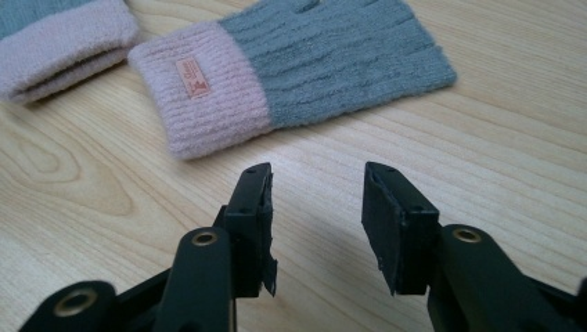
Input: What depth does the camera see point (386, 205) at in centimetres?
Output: 7.6
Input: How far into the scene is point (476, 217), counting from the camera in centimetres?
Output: 12.6
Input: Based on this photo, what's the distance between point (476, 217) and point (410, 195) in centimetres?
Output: 7.4
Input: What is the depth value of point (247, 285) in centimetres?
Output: 7.2
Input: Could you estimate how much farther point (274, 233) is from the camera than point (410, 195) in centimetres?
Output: 5.5
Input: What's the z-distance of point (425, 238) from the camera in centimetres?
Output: 6.8
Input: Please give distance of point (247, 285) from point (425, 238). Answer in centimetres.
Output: 4.3
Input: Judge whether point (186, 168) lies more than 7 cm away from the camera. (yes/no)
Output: Yes.
